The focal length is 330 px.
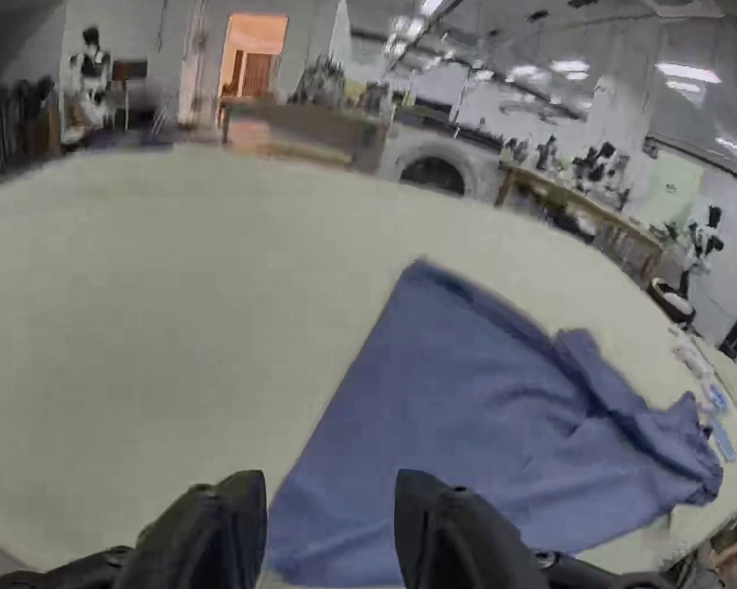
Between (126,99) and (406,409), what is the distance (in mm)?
5790

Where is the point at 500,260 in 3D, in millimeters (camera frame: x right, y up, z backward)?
(289, 77, -690)

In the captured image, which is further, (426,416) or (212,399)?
(426,416)

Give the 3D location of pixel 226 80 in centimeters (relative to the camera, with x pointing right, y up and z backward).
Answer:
(-256.5, 424.2, -514.6)

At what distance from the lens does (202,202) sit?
53.5 centimetres

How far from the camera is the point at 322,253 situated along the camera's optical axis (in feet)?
1.588

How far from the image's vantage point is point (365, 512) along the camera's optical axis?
196 mm

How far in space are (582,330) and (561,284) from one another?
24.8 cm

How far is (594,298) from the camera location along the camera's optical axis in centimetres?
71.5

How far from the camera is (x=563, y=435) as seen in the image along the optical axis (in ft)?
0.992

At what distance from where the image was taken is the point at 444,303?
0.456 m

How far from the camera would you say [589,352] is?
1.416 ft

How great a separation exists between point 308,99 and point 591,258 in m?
1.534

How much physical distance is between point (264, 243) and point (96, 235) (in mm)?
257

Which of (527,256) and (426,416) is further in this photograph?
(527,256)

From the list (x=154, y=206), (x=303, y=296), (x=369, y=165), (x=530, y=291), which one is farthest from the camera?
(x=369, y=165)

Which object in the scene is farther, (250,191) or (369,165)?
(369,165)

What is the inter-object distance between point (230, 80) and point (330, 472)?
7.048 metres

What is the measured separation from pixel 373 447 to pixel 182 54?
6.546 metres

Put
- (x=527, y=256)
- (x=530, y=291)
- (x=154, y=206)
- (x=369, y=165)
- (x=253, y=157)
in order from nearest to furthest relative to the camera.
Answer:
(x=154, y=206)
(x=530, y=291)
(x=527, y=256)
(x=253, y=157)
(x=369, y=165)

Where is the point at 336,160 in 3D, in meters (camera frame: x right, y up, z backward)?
(-0.174, 0.793, -1.848)

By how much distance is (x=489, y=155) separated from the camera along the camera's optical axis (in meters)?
1.549

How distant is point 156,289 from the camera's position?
1.032 ft
